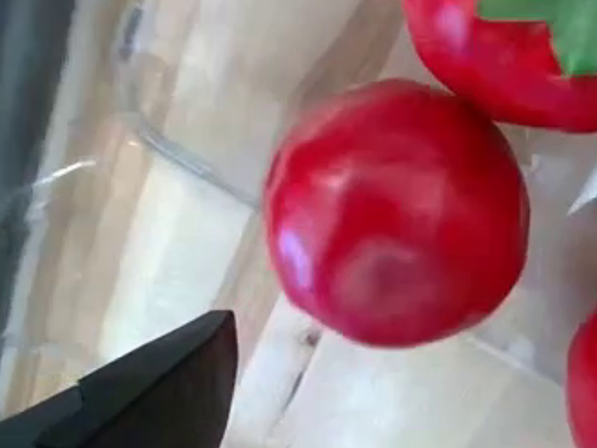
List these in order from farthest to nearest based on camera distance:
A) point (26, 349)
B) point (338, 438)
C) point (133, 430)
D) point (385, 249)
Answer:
point (26, 349) → point (338, 438) → point (385, 249) → point (133, 430)

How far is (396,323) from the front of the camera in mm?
122

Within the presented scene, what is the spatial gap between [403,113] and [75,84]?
112 mm

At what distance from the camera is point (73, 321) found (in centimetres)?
22.6

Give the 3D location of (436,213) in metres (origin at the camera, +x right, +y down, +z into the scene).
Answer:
(0.027, -0.002, 0.113)

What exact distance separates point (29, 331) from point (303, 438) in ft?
0.362

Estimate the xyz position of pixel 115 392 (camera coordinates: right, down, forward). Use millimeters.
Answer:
(-22, 21, 74)

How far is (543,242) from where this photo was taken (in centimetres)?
16.6

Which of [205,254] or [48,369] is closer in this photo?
[205,254]

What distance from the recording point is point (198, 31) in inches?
6.72

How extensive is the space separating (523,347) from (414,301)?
8.2cm

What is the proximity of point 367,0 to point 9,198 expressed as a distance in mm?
136

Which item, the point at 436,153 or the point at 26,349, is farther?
the point at 26,349

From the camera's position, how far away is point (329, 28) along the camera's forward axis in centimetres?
16.0

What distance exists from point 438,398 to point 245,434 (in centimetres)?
7.7

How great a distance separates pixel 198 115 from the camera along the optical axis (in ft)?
0.593

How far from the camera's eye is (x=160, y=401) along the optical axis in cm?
7.8

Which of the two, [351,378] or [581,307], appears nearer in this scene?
[581,307]

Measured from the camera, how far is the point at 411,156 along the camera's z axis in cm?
11.5

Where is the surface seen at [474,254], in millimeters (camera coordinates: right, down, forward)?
(36, 6, 115)

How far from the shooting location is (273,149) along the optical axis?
17.8 cm

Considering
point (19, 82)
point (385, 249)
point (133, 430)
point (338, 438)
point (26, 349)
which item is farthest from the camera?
point (26, 349)

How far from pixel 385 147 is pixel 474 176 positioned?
0.019 m
